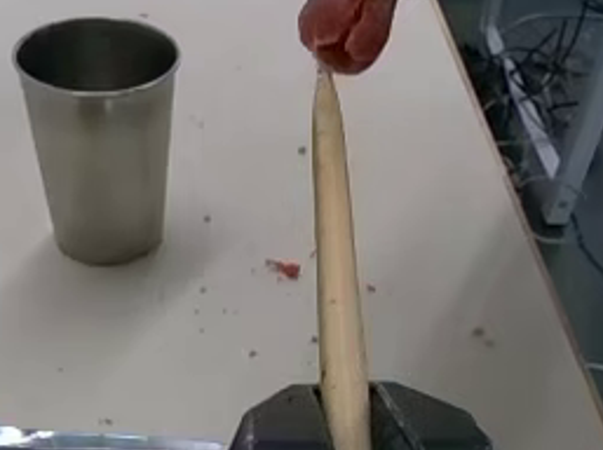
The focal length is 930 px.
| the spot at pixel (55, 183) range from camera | 36.6 centimeters |
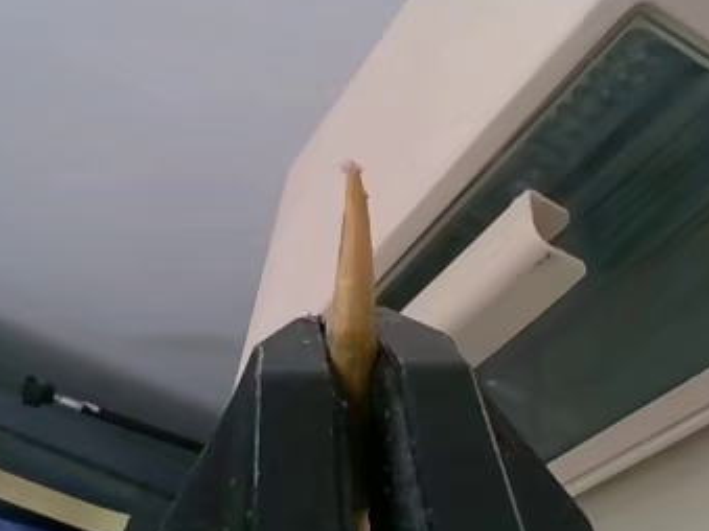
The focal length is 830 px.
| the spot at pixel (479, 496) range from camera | 6.5 centimeters |
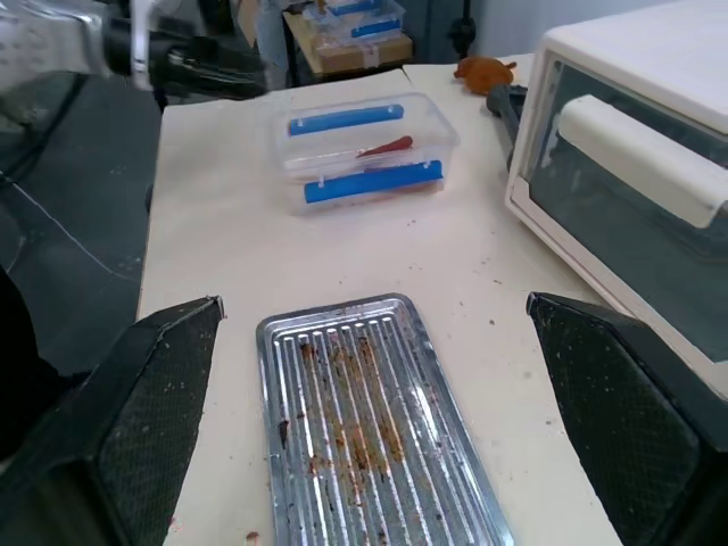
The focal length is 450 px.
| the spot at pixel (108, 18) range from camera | 38.4 centimeters |
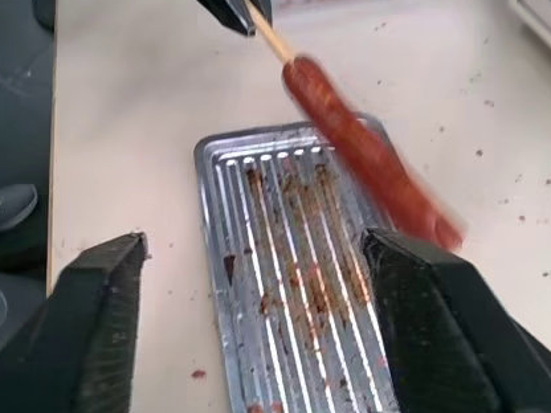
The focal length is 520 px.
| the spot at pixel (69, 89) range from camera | 41.4 centimeters |
